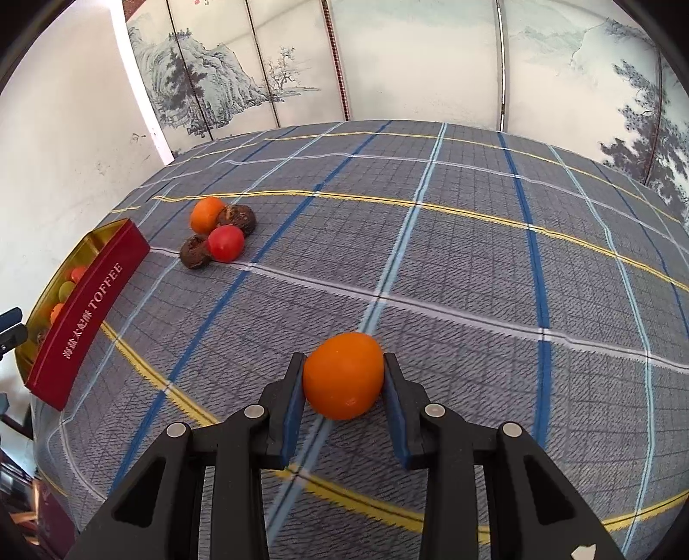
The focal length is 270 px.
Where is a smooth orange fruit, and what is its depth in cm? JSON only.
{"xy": [343, 375], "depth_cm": 10.5}
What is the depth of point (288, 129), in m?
0.490
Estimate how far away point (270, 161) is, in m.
0.358
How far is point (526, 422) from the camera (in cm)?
9.4
